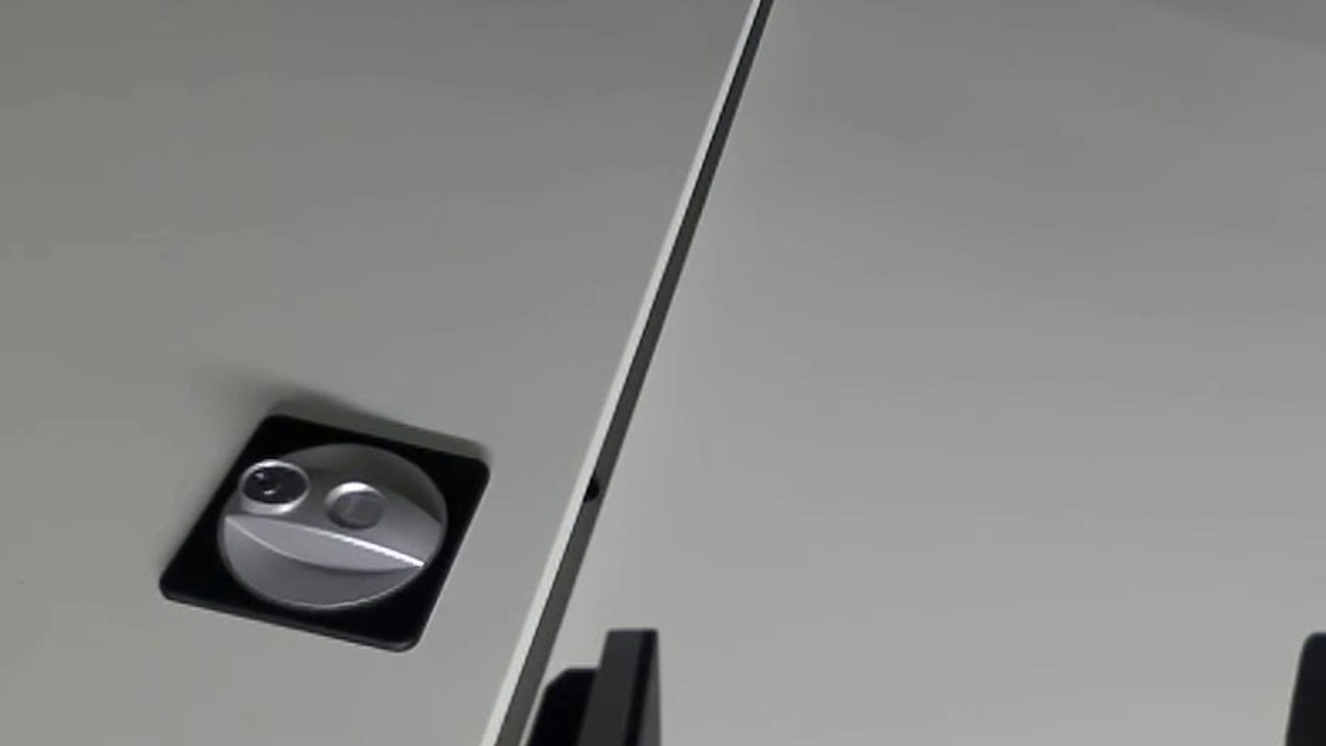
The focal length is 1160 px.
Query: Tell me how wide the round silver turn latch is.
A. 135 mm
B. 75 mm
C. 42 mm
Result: B
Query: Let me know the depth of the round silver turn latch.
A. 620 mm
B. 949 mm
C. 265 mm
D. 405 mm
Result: D
